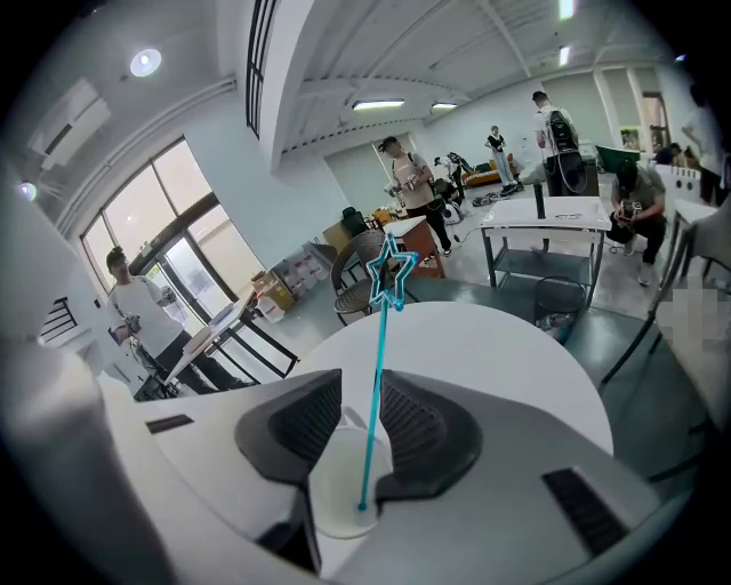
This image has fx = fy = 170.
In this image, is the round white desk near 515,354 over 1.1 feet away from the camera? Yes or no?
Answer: no
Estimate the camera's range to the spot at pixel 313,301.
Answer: roughly 9.1 feet
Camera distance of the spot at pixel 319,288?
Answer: roughly 10.2 feet
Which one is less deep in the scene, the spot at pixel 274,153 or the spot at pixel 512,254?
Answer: the spot at pixel 512,254
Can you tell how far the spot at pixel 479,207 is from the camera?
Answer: roughly 10.2 feet
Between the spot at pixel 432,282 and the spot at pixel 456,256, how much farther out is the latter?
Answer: roughly 2.0 feet
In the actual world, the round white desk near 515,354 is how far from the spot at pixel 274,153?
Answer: roughly 11.8 feet
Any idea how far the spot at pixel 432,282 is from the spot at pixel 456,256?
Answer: roughly 3.1 feet
